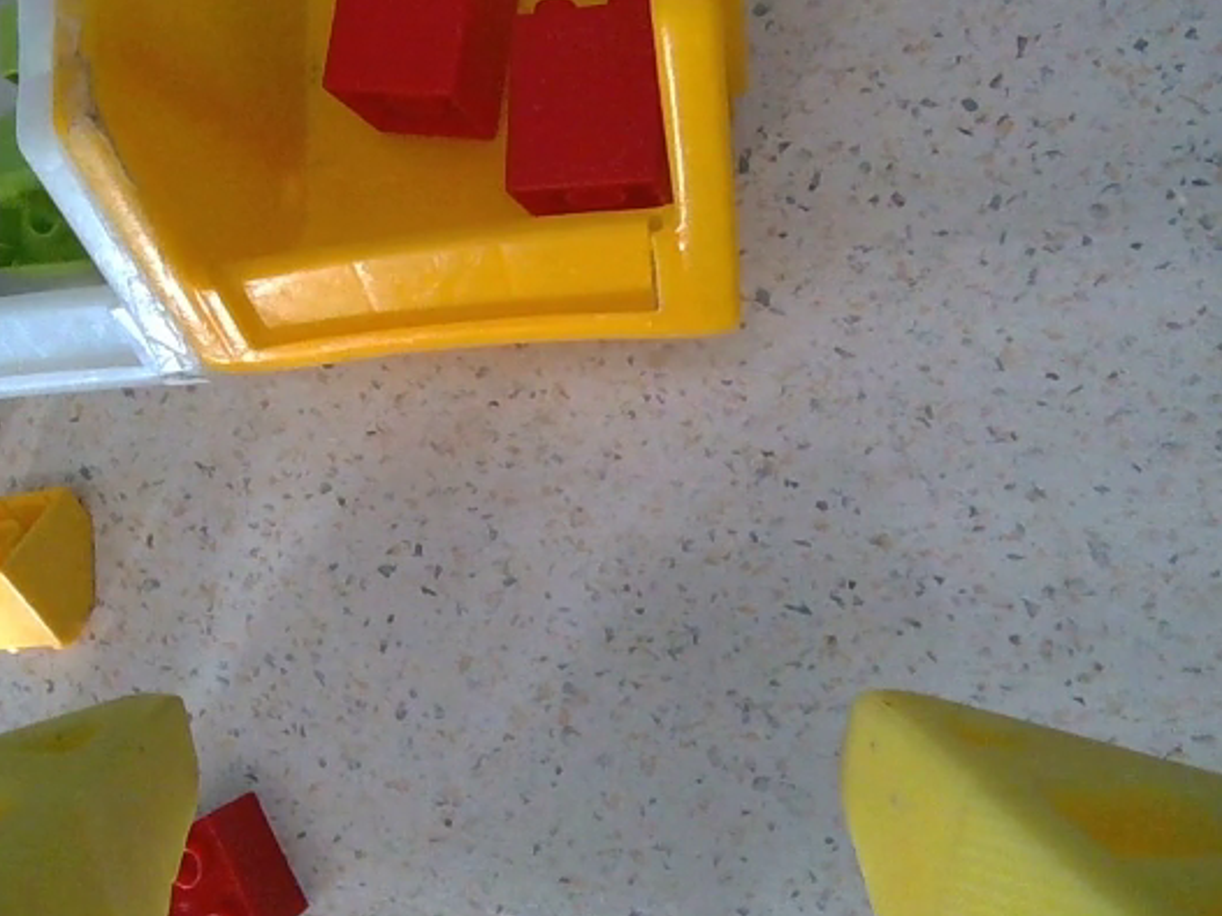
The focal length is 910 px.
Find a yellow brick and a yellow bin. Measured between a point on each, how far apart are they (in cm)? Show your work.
Yellow brick: at (12, 580), depth ≈ 22.7 cm
Yellow bin: at (228, 12), depth ≈ 20.8 cm
Gap across the image ≈ 14.8 cm
Depth gap = 22.7 − 20.8 = 1.9 cm
Total distance = √(gap across the image² + depth gap²) = √(14.8² + 1.9²) = 14.9 cm
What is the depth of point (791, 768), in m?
0.192
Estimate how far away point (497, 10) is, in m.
0.207
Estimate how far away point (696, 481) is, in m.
0.204
